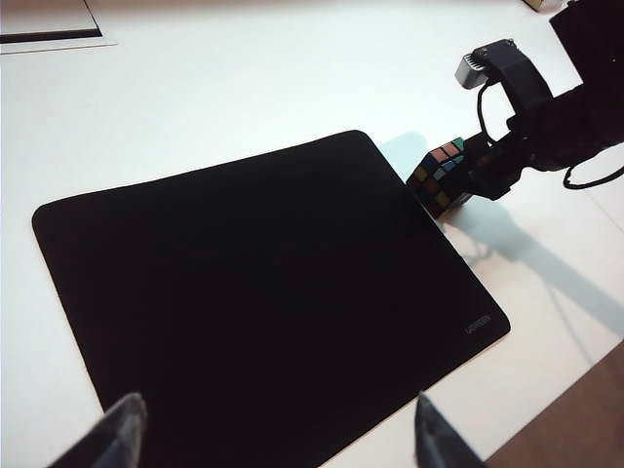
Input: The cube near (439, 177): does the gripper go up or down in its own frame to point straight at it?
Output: Down.
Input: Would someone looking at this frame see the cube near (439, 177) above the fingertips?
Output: Yes.
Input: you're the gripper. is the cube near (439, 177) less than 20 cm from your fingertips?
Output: No.
